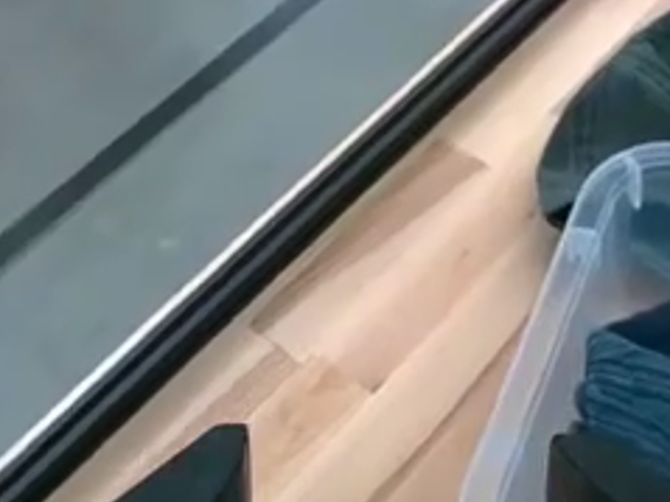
Query: Find which of the point at (214, 497) and the point at (354, 40) lies farther from the camera.
Result: point at (354, 40)
Query: Who's closer to the camera, the point at (335, 63) or the point at (306, 351)?
Result: point at (306, 351)
Query: How far is the point at (214, 497) to the point at (276, 49) in m? Number only.
Result: 2.0
Query: In the actual world, the point at (354, 40) is how far from the point at (427, 7) in m? Number only.
Result: 0.2
Query: the depth at the point at (245, 51) in m? Number only.
Result: 2.1
Query: I want to know how far the point at (276, 49) is from the camera. I need it in m. Number only.
Result: 2.1
Query: How far is the point at (306, 351) located from the point at (335, 63) in m? Number only.
Result: 1.6
